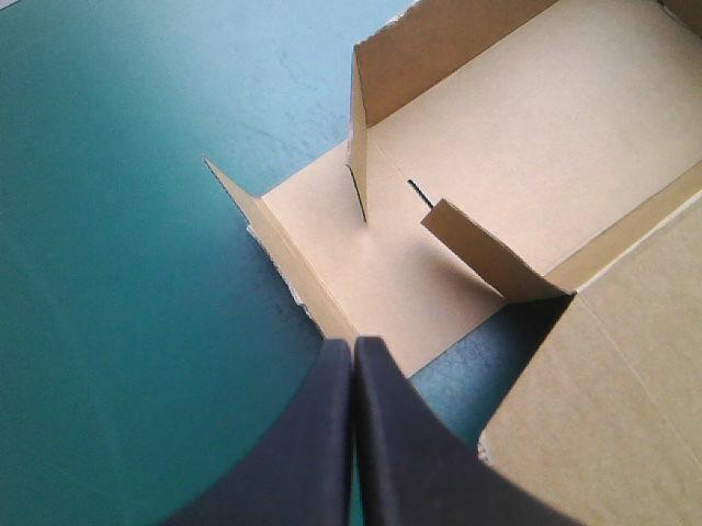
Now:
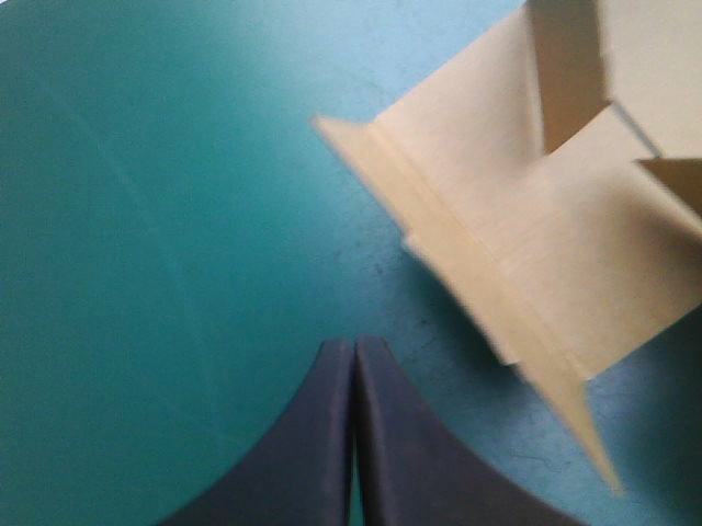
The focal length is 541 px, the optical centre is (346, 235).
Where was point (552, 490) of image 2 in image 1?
hidden
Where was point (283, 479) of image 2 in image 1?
on the gripper
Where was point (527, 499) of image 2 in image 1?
on the gripper
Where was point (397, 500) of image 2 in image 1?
on the gripper
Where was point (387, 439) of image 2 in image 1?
on the gripper
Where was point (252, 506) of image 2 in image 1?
on the gripper
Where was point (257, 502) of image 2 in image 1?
on the gripper
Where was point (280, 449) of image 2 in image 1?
on the gripper
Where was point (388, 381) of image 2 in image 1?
on the gripper
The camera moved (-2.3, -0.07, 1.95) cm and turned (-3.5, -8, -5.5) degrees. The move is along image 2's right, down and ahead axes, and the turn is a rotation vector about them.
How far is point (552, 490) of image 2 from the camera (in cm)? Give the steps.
In image 1: hidden, so can't triangulate
Depth by eye ≈ 31.0 cm
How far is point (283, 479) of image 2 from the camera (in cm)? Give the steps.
In image 1: it moves with the camera, so can't triangulate
Depth by eye ≈ 6.8 cm
